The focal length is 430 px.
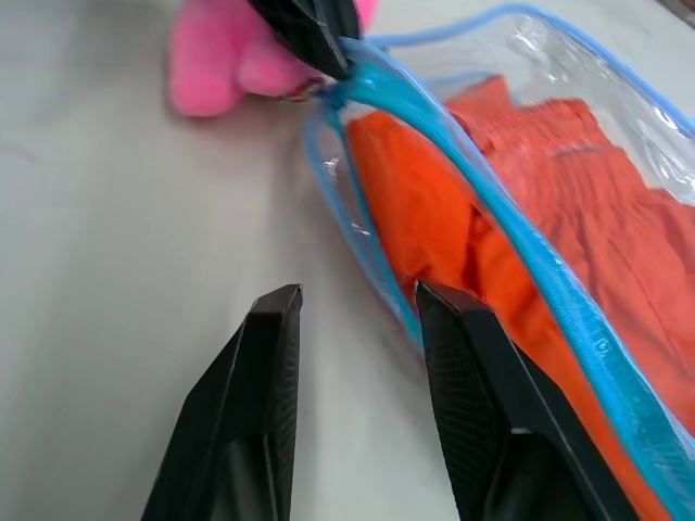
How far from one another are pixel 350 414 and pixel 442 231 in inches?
2.77

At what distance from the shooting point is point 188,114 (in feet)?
0.62

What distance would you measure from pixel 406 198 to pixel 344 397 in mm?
73

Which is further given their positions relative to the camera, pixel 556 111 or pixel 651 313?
pixel 556 111

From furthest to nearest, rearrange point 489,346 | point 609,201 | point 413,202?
point 609,201 > point 413,202 > point 489,346

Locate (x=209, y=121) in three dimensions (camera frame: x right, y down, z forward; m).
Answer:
(-0.060, -0.065, 0.200)

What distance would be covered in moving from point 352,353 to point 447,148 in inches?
3.10

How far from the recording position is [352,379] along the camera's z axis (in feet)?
0.50

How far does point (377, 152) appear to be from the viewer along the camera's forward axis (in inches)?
6.14

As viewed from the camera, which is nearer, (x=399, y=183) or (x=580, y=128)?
(x=399, y=183)

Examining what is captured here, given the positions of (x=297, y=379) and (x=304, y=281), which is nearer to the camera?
(x=297, y=379)

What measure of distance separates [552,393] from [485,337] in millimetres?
12

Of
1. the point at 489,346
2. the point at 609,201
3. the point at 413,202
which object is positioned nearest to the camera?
the point at 489,346

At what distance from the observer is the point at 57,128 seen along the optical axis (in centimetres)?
18.0

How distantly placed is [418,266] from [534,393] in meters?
0.09

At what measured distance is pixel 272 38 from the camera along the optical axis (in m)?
0.17

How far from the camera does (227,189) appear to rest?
7.26 inches

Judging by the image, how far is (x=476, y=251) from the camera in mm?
153

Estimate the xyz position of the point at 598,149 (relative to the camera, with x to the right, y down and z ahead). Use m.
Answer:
(0.137, -0.059, 0.224)

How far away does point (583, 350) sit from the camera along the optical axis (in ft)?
0.32

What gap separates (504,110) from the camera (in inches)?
9.21

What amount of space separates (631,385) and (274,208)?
13.8 centimetres

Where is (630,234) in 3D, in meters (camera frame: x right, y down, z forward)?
(0.130, -0.012, 0.190)
